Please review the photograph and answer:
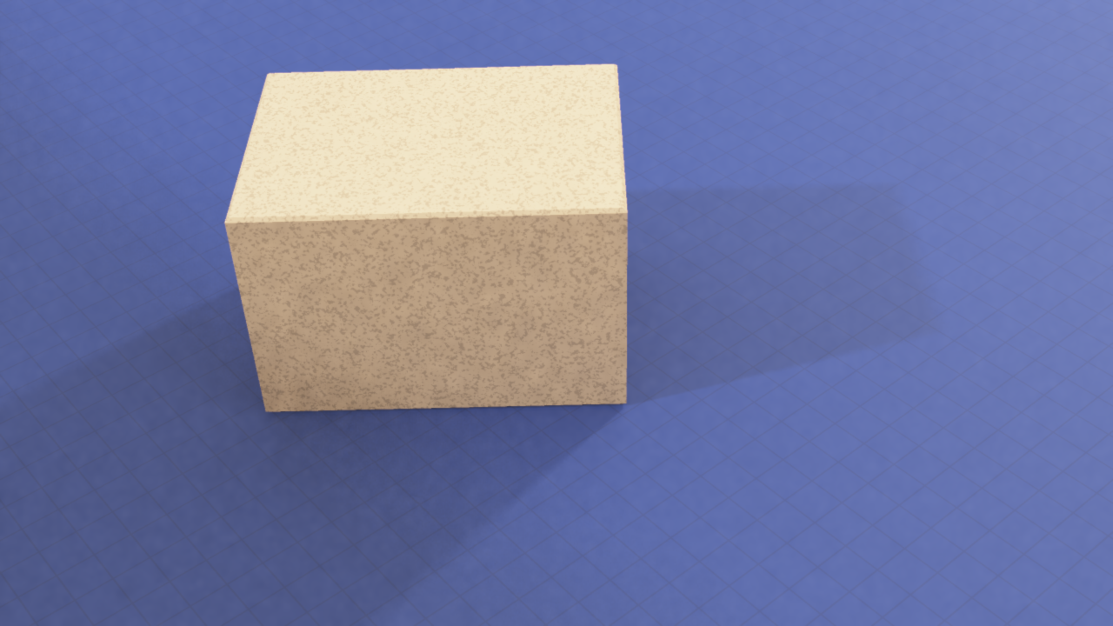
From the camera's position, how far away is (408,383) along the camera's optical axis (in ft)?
1.088

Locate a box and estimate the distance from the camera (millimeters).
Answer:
(435, 238), 305 millimeters

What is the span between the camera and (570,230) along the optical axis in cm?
30.4

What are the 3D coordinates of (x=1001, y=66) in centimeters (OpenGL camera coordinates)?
(13.7, 7.6, -44.7)

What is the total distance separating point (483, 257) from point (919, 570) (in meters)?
0.111

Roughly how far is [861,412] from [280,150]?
5.67 inches

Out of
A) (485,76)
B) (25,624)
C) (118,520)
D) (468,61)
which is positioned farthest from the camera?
(468,61)

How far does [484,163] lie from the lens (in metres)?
0.315

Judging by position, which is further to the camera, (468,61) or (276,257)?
(468,61)

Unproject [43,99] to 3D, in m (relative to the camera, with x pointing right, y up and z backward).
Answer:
(-0.158, 0.066, -0.448)

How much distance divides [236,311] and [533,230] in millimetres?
100

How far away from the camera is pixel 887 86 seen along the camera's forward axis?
0.440m

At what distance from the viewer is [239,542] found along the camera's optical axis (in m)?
0.308

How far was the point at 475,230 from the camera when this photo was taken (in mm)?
304

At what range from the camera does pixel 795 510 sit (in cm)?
31.0

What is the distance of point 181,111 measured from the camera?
17.33 inches

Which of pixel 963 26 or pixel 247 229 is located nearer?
pixel 247 229

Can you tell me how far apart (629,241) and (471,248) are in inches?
3.41
